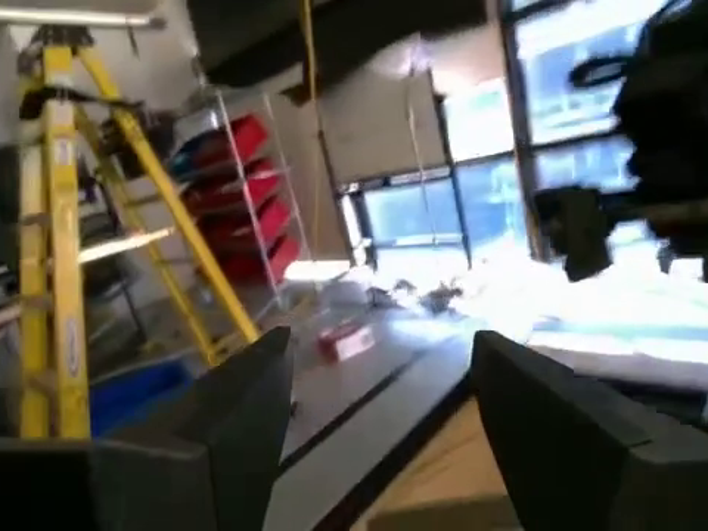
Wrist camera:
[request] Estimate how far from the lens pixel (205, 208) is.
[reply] 13.0 ft.
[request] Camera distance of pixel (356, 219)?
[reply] 13.4 ft.
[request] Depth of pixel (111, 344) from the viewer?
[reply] 11.5 ft.
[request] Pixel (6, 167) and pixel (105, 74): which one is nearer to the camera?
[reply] Pixel (105, 74).
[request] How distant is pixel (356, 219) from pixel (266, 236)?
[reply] 2.6 ft.
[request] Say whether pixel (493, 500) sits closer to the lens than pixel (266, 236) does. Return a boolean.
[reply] True
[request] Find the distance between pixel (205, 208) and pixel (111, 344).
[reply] 4.3 ft.
